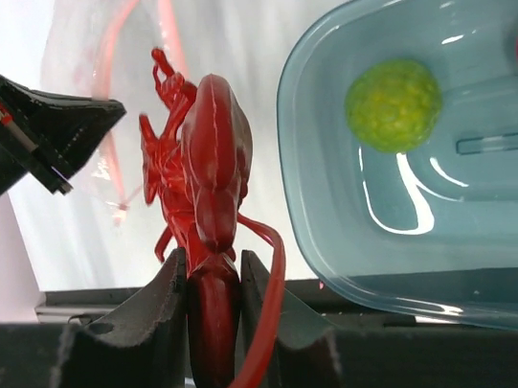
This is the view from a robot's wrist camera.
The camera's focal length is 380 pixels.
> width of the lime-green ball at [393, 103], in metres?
I'd estimate 0.073 m.
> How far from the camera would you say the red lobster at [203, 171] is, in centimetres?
It's 12.4 cm away.
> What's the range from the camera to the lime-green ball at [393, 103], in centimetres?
Somewhere near 29.8 cm.
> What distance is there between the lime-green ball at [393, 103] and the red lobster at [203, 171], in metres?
Around 0.238 m.
